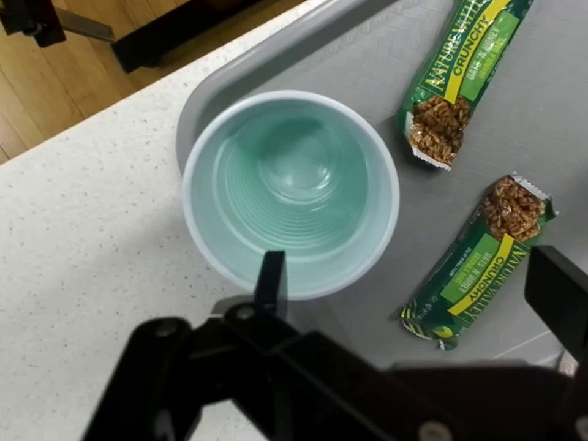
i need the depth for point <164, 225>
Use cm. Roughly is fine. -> 33 centimetres
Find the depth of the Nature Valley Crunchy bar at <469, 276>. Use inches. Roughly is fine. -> 12 inches
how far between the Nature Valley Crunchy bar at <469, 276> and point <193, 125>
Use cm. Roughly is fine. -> 21 centimetres
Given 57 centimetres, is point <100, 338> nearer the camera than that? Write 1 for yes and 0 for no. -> 1
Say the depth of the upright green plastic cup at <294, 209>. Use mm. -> 290 millimetres
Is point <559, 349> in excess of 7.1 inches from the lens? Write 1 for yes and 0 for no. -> 1
